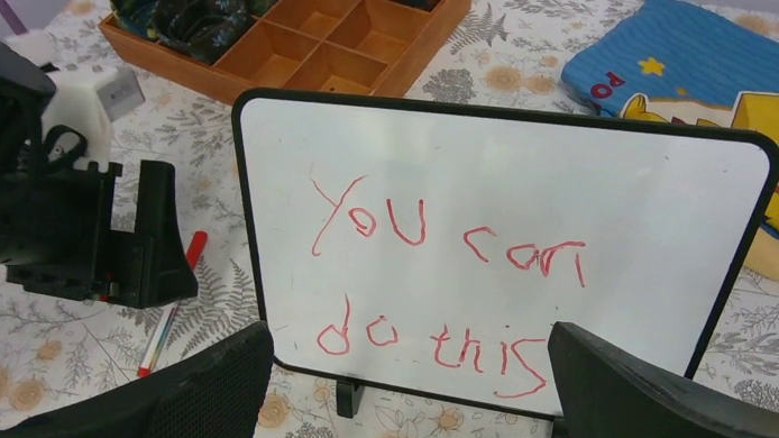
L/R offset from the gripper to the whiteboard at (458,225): right 26 mm
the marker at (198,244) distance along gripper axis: 235 mm
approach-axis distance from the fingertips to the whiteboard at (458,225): 127 mm
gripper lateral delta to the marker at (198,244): left 206 mm
